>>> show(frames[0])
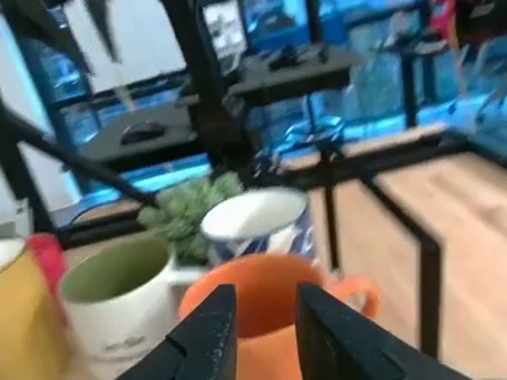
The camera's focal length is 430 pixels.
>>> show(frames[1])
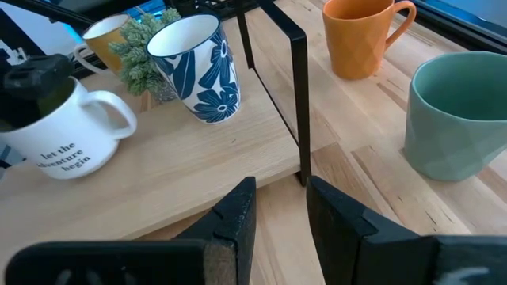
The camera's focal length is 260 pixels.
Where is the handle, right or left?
right

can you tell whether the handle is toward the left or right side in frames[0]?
right

